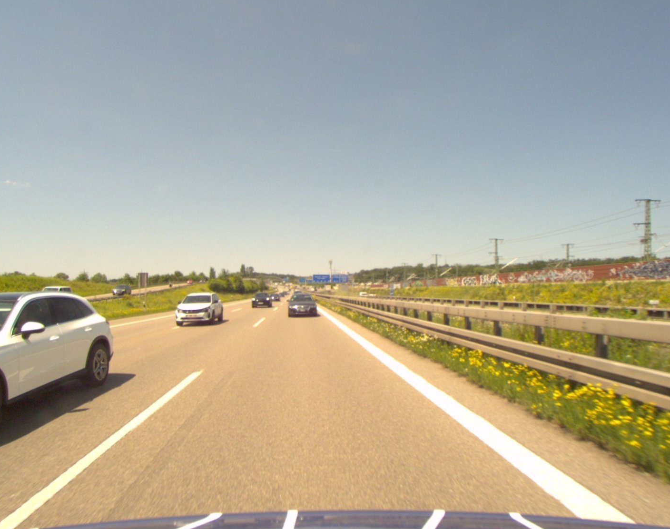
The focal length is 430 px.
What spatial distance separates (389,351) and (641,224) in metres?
64.5

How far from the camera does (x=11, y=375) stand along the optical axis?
15.3 ft

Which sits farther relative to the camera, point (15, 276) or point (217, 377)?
point (15, 276)

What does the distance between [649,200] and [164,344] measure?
6857 cm

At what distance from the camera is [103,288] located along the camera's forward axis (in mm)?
73171

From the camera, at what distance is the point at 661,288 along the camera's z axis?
44588 millimetres

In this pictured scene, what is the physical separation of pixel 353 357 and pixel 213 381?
3939 mm

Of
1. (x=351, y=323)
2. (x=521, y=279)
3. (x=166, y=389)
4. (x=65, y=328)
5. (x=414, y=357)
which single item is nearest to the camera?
(x=65, y=328)

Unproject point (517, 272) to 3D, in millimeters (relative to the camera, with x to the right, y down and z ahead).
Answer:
(30611, 1459, 77617)

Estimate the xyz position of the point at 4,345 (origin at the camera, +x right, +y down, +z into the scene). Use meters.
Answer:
(-4.03, 0.97, 4.84)

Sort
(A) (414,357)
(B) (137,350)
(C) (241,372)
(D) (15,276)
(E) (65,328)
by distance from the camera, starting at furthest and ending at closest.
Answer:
(D) (15,276)
(B) (137,350)
(A) (414,357)
(C) (241,372)
(E) (65,328)

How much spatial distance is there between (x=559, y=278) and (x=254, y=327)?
191ft

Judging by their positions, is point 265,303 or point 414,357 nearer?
point 414,357

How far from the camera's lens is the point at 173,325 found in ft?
72.5

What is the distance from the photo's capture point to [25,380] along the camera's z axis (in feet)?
16.2

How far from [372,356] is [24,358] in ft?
25.0

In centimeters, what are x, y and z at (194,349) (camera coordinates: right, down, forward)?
(-425, 253, 1243)

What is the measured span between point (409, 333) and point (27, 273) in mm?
61423

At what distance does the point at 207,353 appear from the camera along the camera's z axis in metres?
11.7

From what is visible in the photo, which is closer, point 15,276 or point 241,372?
point 241,372

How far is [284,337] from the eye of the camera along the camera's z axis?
15.3 meters

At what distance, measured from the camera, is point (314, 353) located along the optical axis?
37.0 feet

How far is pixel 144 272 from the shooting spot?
53.3 metres
